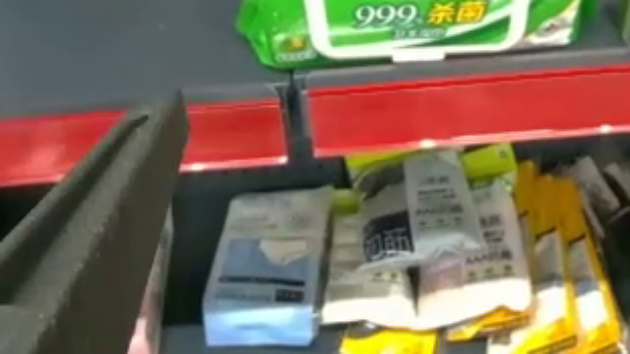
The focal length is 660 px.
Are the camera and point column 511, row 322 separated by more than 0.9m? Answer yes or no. no
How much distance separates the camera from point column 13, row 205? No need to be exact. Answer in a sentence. It's about 0.85m away.
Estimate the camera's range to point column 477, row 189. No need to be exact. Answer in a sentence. It's roughly 0.74m from the lens.
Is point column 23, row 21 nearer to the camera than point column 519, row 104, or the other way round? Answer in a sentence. Point column 519, row 104 is nearer.
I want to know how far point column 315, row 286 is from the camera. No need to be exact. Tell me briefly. About 0.73m.
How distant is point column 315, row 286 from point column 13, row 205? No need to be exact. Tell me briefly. 0.39m or so.
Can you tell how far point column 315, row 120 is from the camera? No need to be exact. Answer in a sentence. The camera is 0.38m from point column 315, row 120.
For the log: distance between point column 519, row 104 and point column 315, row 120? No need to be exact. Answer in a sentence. The distance is about 0.12m.
